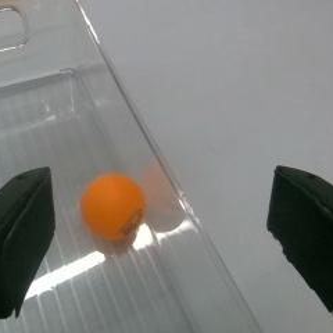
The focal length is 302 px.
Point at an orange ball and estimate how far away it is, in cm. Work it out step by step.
Location: (113, 205)
Opposite edges: (113, 174), (113, 240)
Size in pixels = 240 - 174 = 66 px
Actual size ≈ 4.0 cm
Depth = focal length × actual size / size in pixels = 302 × 4.0 / 66 = 18.3 cm
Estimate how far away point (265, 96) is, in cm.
27.6
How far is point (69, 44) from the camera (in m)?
0.285
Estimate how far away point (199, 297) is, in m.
0.190
